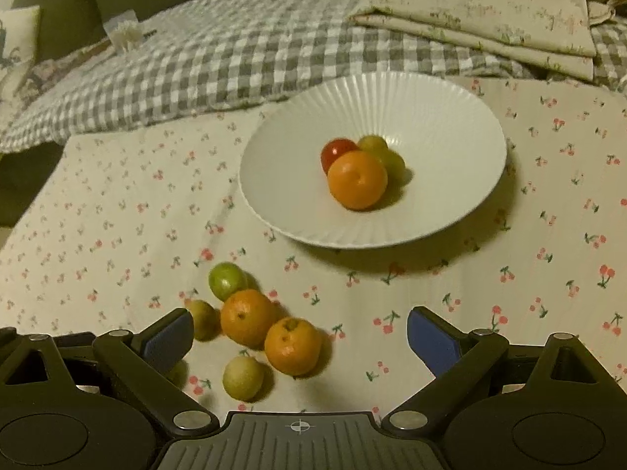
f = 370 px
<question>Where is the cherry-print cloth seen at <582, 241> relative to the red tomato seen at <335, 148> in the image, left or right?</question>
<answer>right</answer>
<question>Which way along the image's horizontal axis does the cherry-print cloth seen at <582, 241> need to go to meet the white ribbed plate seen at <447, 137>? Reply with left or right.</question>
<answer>left</answer>
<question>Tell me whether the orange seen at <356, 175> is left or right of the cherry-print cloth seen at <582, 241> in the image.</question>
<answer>left</answer>
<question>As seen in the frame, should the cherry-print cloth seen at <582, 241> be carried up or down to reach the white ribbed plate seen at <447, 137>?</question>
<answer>up</answer>
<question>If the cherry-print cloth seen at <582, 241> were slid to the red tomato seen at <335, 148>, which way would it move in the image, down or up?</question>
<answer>up</answer>
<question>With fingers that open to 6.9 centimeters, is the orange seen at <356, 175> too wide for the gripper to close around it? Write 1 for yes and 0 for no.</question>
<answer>0</answer>
